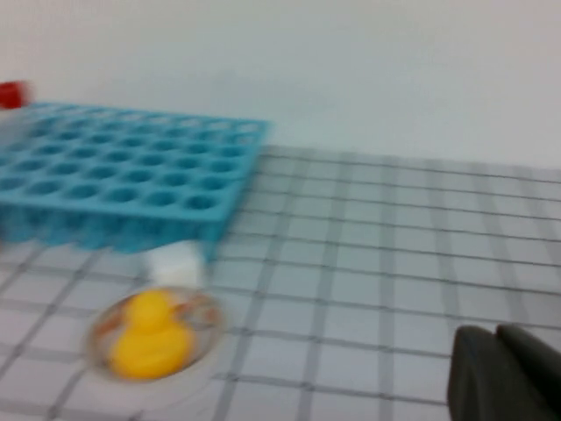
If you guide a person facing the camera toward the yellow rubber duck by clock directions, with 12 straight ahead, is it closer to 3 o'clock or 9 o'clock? 3 o'clock.
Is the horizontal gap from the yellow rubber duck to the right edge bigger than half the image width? Yes.
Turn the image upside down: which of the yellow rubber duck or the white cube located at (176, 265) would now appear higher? The yellow rubber duck.
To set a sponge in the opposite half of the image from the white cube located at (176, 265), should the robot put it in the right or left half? Right.
